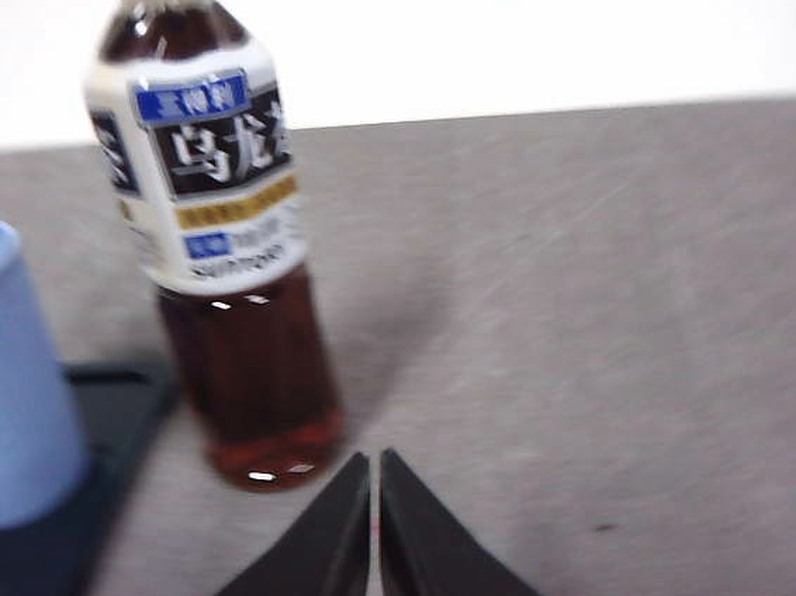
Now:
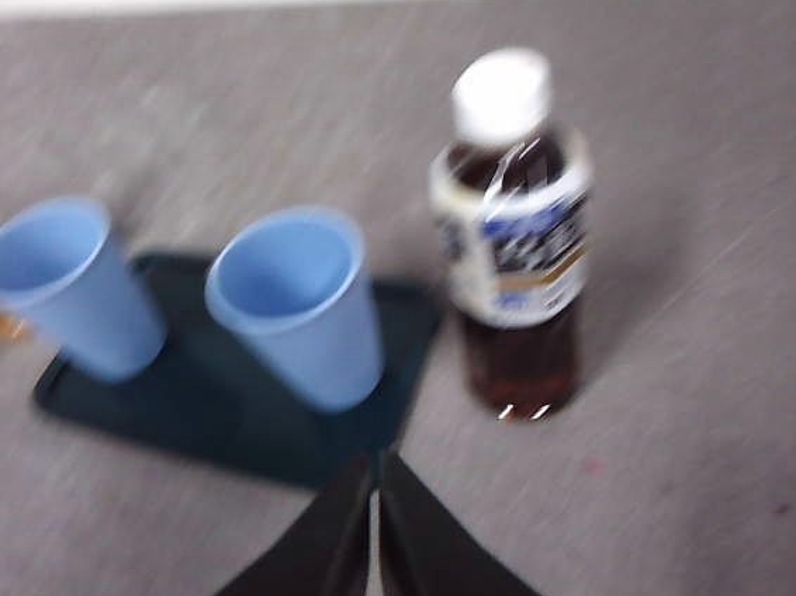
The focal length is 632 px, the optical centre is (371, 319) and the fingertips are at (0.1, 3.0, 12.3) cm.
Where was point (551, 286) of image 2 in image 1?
[256, 223]
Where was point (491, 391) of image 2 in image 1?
[232, 459]
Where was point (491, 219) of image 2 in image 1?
[146, 85]
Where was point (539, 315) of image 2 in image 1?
[251, 277]
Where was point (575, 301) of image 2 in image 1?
[303, 276]
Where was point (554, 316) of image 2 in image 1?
[273, 284]
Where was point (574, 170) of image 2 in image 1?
[255, 47]
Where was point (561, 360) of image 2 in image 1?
[312, 391]
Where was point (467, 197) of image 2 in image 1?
[117, 67]
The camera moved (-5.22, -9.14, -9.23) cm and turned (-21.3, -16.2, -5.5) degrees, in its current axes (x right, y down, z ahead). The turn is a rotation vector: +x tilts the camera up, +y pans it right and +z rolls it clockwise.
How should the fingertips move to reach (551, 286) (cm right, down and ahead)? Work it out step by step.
Same point in image 1: (256, 223)
Lens distortion: small
Without the rotation = (256, 223) rotated by (21.3, 16.2, 5.5) degrees = (458, -47)
Parallax in y = -47 - 286 = -333 px
Pixels from centre = -47 - 319 = -366 px
Depth = (focal length * move down - pixels from centre * move ahead) / parallax = (632 * (-9.14) - (-366) * (-9.23)) / (-333) = (-5776.48 - 3378.18) / (-333) = -9154.66 / (-333) = 27.5 cm
Right of the camera = (x - centre x) * depth / focal length = (551 - 371) * 27.5 / 632 = 7.8 cm
Down from the camera = (y - centre y) * depth / focal length = (286 - 319) * 27.5 / 632 = -1.4 cm
Offset = (right, down, depth) - fingertips = (7.8, -1.4, 27.5) - (0.1, 3.0, 12.3) = (7.7, -4.4, 15.2) cm
Between the fingers? no
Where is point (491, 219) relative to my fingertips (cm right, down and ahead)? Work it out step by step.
Same point in image 1: (146, 85)
Lens distortion: small
Without the rotation = (146, 85) rotated by (21.3, 16.2, 5.5) degrees = (344, -233)
Parallax in y = -233 - 219 = -452 px
Pixels from centre = -233 - 319 = -552 px
Depth = (focal length * move down - pixels from centre * move ahead) / parallax = (632 * (-9.14) - (-552) * (-9.23)) / (-452) = (-5776.48 - 5094.96) / (-452) = -10871.44 / (-452) = 24.1 cm
Right of the camera = (x - centre x) * depth / focal length = (491 - 371) * 24.1 / 632 = 4.6 cm
Down from the camera = (y - centre y) * depth / focal length = (219 - 319) * 24.1 / 632 = -3.8 cm
Offset = (right, down, depth) - fingertips = (4.6, -3.8, 24.1) - (0.1, 3.0, 12.3) = (4.5, -6.8, 11.8) cm
Between the fingers? no
